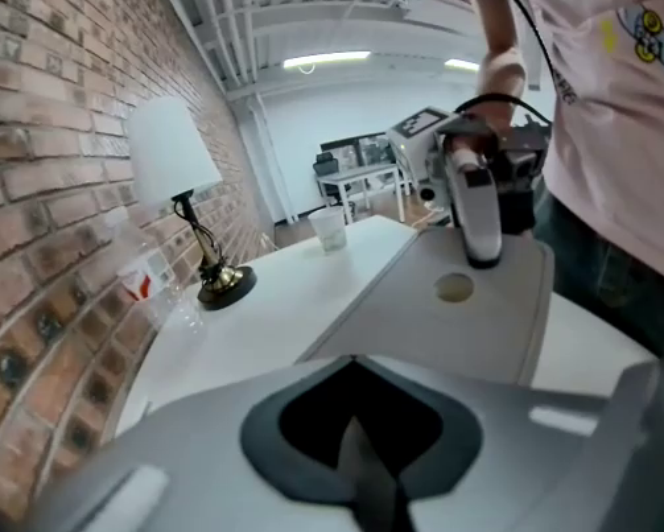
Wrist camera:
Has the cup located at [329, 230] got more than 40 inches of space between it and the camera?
no
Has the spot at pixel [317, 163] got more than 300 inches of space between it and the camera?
no
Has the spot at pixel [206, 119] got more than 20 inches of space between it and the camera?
yes
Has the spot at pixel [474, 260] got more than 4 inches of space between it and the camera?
yes
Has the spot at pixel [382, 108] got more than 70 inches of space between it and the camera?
yes
